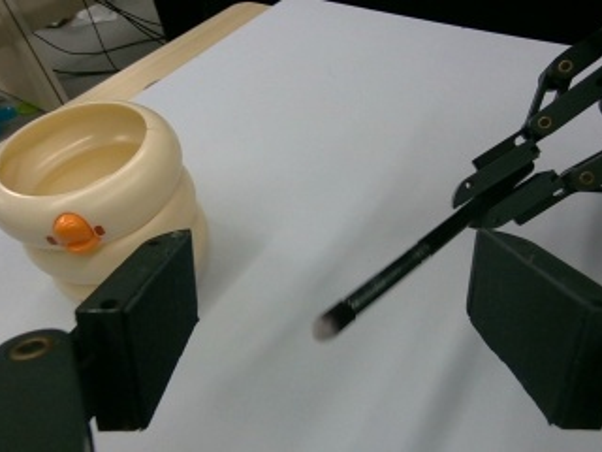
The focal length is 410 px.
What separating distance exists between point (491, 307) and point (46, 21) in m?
1.767

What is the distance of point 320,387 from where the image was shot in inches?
8.71

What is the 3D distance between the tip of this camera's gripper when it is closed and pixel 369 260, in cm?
16.6

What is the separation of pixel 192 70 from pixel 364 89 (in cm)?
19.7

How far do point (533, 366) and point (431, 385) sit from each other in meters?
0.155

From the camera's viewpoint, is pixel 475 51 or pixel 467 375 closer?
pixel 467 375

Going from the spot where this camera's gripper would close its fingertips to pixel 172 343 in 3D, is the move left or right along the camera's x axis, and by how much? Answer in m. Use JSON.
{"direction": "left", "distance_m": 0.037}

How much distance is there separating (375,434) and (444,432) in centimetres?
3.5

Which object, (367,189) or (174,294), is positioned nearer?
(174,294)

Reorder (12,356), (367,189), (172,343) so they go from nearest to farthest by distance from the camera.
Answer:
(12,356) → (172,343) → (367,189)

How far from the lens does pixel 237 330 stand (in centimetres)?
24.7

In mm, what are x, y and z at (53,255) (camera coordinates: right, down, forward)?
(-128, 15, 210)

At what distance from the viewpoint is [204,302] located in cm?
26.1

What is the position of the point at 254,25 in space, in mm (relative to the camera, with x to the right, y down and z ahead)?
(-59, -257, 521)

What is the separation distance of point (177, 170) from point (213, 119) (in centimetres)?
18.6

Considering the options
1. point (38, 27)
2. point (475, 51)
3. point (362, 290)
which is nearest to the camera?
point (362, 290)

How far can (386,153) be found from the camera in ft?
1.136

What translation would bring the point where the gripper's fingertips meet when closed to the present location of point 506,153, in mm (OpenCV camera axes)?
(76, -38, 55)

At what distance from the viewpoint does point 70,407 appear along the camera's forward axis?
0.051m

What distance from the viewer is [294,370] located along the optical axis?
22.8cm

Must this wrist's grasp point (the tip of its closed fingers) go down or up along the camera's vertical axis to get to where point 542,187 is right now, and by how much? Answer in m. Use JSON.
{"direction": "up", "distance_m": 0.023}

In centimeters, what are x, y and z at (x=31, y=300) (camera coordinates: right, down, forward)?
(-18.0, 5.0, 27.1)

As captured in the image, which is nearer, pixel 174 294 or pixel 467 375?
pixel 174 294

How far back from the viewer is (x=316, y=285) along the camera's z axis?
0.265 m

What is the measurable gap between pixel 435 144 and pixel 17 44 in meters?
1.583

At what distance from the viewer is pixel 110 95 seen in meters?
0.478

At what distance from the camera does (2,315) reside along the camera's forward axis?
26.4cm
